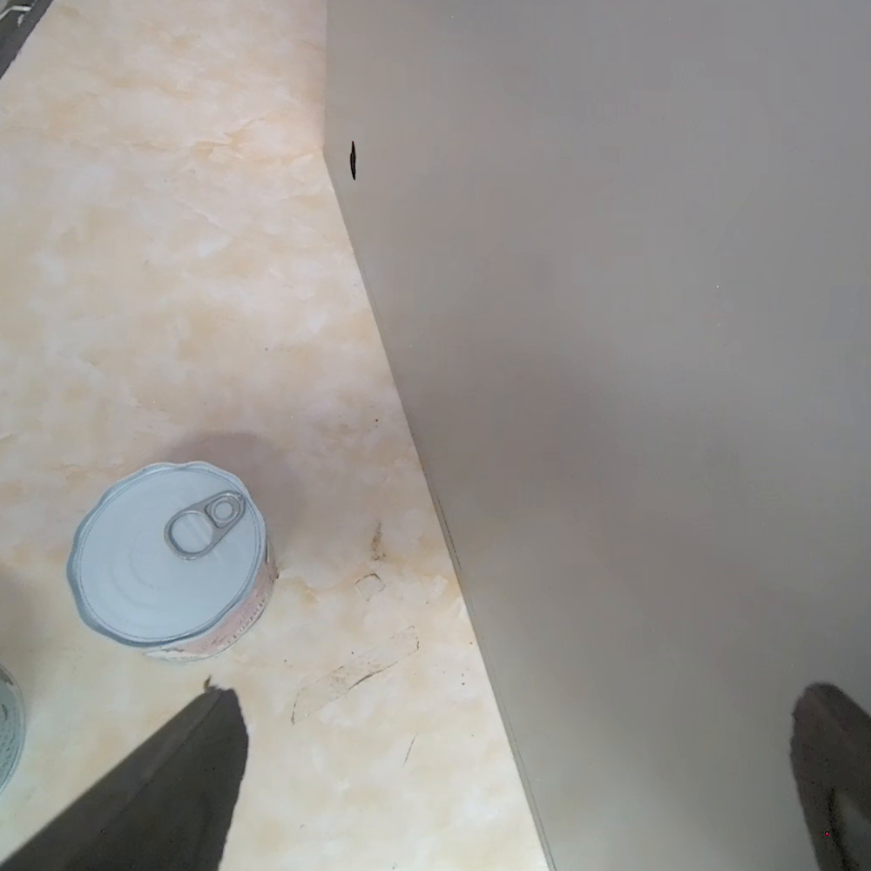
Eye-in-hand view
- forward reach from the fingertips to the small can at (169, 560): 5.1 inches.
- the small can at (169, 560) L-R distance from jaws: Left: 5.6 inches.
